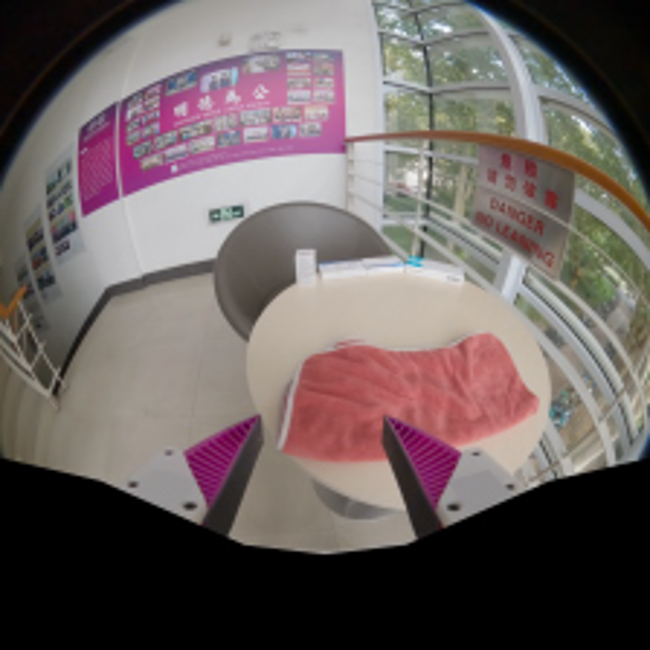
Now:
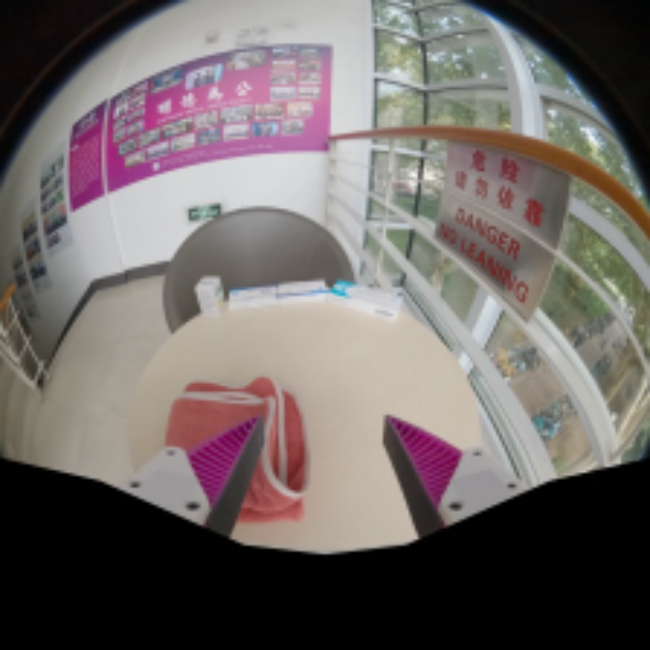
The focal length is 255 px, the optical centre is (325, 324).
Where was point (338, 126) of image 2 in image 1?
[352, 128]
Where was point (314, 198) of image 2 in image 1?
[335, 197]
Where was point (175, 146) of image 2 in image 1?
[194, 149]
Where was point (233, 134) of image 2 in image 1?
[253, 137]
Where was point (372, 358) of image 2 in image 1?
[458, 309]
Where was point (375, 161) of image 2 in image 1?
[389, 160]
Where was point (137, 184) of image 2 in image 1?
[155, 187]
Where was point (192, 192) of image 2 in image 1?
[214, 194]
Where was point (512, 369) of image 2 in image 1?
hidden
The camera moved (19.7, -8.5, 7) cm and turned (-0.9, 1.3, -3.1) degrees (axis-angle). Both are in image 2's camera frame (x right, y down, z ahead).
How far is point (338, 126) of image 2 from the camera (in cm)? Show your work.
In image 1: (352, 128)
Lens distortion: too large to triangulate
Estimated depth: about 169.3 cm
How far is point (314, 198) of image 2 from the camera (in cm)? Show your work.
In image 1: (335, 197)
Lens distortion: too large to triangulate
Estimated depth: about 212.7 cm
